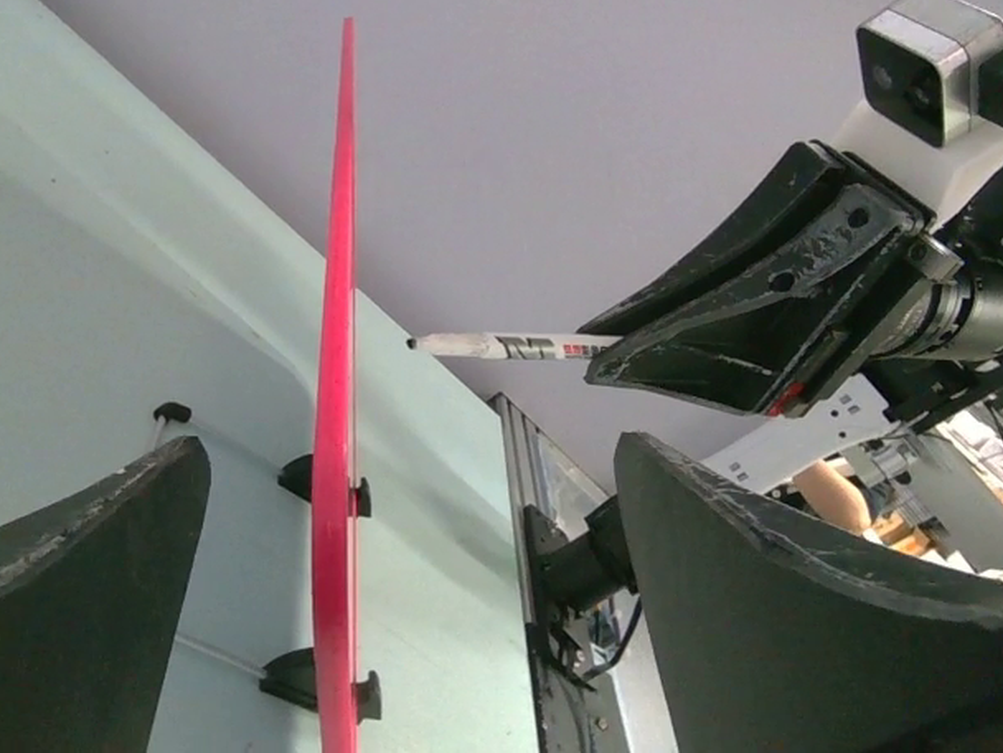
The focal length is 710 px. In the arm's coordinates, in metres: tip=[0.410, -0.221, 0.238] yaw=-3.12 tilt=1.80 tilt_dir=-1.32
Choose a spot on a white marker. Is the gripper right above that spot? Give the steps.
White marker: at (484, 344)
Going straight down, the gripper lands: below the image
Offset right in the image ≈ 0.046 m
Offset up in the image ≈ 0.113 m
Image right, in the arm's axes = (cos(yaw), sin(yaw)) = (cos(-3.12), sin(-3.12)) = (-1.000, -0.022)
Image up, in the arm's axes = (-sin(yaw), cos(yaw)) = (0.022, -1.000)
Move = offset right × image right + offset up × image up = 0.046 × (-1.000, -0.022) + 0.113 × (0.022, -1.000) = (-0.044, -0.114) m
New position = tip + move = (0.410, -0.221) + (-0.044, -0.114) = (0.366, -0.335) m
Length of the move = √((-0.044)² + (-0.114)²) = 0.122 m
Lined up (within 0.02 m)? 0.122 ≥ 0.02, so no
